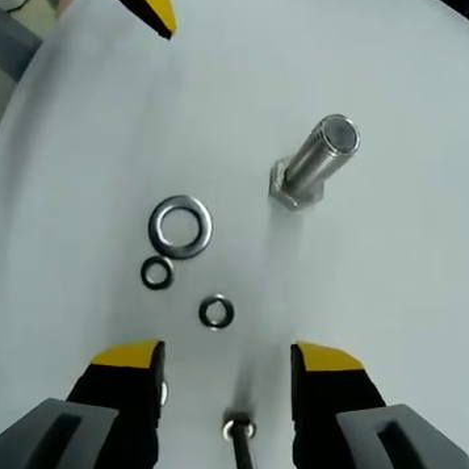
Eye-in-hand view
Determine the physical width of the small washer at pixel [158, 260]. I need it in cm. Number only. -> 1.9
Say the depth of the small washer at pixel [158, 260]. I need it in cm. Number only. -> 15.1
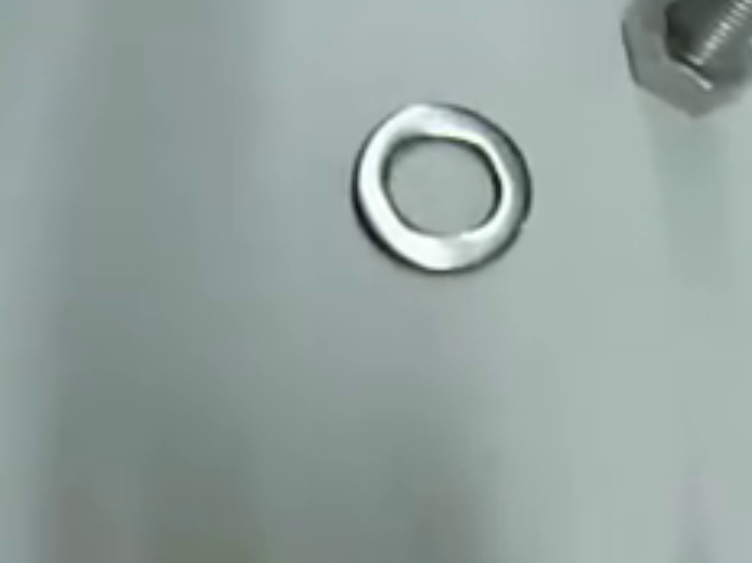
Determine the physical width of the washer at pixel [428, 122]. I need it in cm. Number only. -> 3.5
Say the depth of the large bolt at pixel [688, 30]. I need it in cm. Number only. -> 11.8
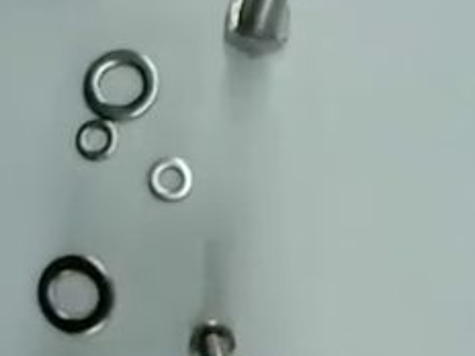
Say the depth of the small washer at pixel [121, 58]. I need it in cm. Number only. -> 19.8
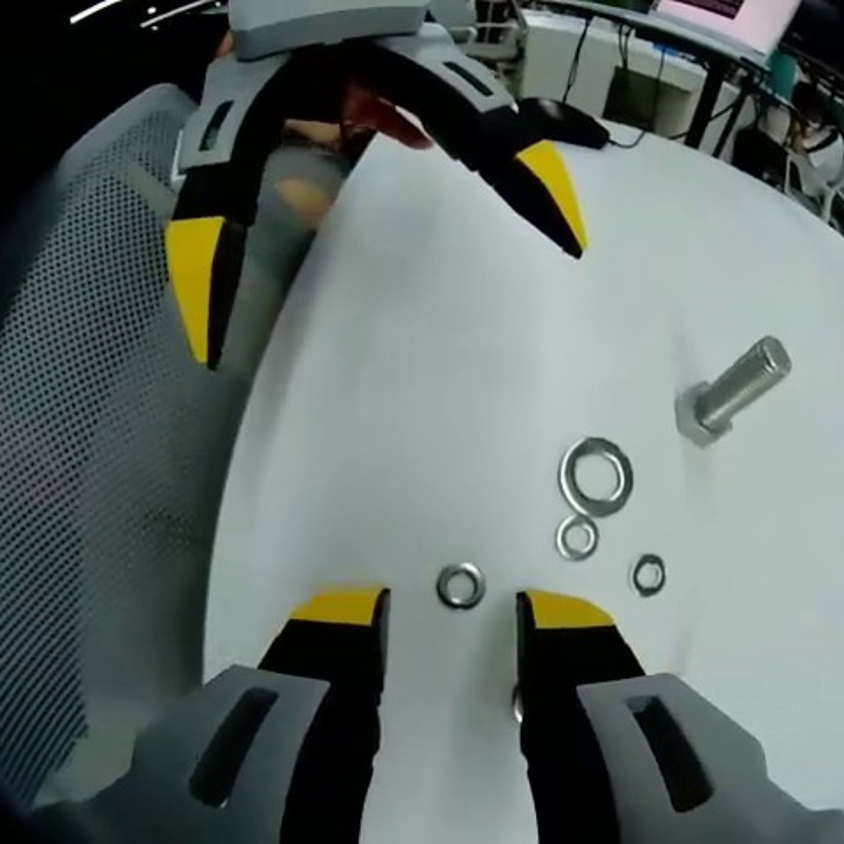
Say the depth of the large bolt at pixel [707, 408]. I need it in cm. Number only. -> 14.1
